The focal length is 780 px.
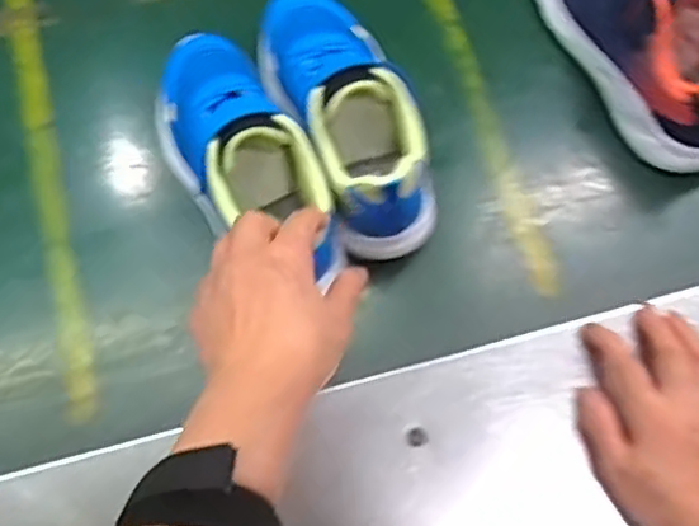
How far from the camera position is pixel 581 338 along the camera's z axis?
1.787 ft

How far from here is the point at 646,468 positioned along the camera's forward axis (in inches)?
19.09

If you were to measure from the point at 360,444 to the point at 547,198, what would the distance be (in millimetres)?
239

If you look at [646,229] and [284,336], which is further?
[646,229]

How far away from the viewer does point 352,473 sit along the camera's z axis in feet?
1.715

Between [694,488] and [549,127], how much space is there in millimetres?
315

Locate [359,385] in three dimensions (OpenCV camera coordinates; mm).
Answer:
(6, 84, 531)

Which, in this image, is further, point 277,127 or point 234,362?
point 277,127

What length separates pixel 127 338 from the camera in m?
0.566

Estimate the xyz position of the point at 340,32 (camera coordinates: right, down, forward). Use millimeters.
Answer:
(-8, -182, 617)

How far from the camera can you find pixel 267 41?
0.631 metres

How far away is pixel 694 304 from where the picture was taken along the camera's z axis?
0.555 metres

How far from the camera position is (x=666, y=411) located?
496 mm

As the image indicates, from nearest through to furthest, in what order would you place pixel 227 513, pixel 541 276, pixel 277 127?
pixel 227 513 < pixel 277 127 < pixel 541 276

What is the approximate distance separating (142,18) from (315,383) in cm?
49.7

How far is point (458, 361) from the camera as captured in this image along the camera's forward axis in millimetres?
539

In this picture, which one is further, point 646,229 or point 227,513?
point 646,229

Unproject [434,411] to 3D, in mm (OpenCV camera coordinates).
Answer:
(57, 101, 533)

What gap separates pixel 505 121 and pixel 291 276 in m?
0.361

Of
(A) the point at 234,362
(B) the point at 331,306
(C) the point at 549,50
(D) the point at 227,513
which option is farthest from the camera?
(C) the point at 549,50

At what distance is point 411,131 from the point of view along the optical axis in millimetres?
556

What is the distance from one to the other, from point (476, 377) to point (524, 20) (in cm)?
32.6

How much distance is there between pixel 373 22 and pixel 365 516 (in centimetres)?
41.1
